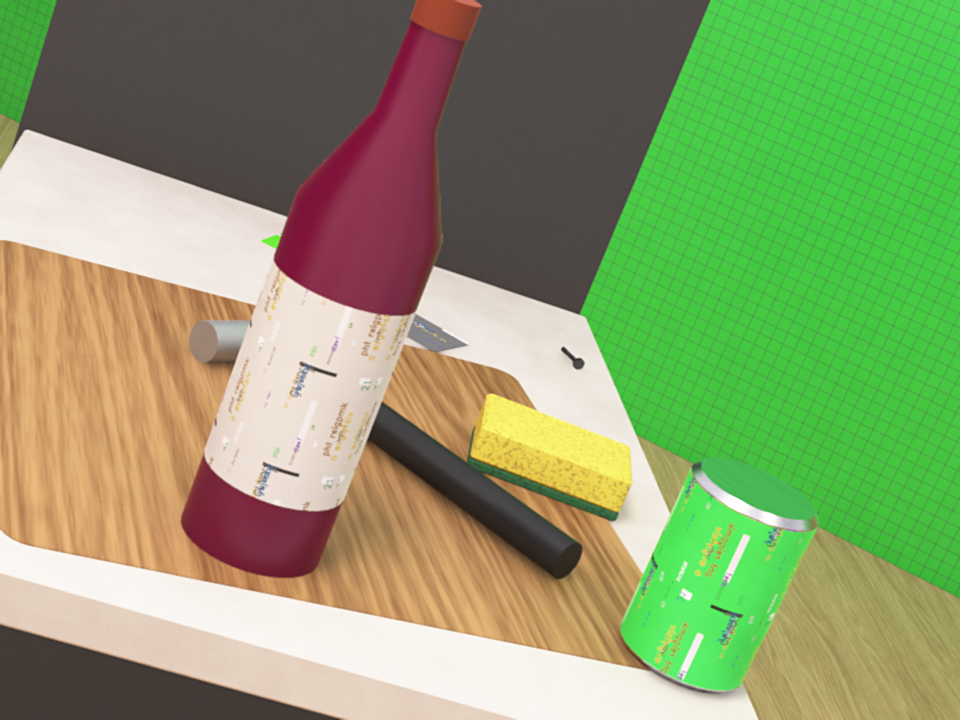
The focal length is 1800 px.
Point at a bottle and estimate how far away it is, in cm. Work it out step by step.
Pixel: (331, 320)
Edges: (274, 255), (417, 306)
Size in pixels = √((417 − 274)² + (306 − 255)²) = 152 px
Actual size ≈ 7.4 cm
Distance from the camera = focal length × actual size ÷ size in pixels = 1800 × 7.4 ÷ 152 = 87.6 cm
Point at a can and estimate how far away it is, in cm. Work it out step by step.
Pixel: (718, 575)
Edges: (666, 679), (766, 472)
Size in pixels = √((766 − 666)² + (679 − 472)²) = 230 px
Actual size ≈ 12.5 cm
Distance from the camera = focal length × actual size ÷ size in pixels = 1800 × 12.5 ÷ 230 = 97.8 cm
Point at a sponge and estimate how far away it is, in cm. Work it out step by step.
Pixel: (551, 457)
Edges: (474, 428), (630, 487)
Size in pixels = √((630 − 474)² + (487 − 428)²) = 167 px
Actual size ≈ 10.6 cm
Distance from the camera = focal length × actual size ÷ size in pixels = 1800 × 10.6 ÷ 167 = 114.3 cm
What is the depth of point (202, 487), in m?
0.91
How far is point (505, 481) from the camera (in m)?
1.15
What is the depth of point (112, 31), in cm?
151.4
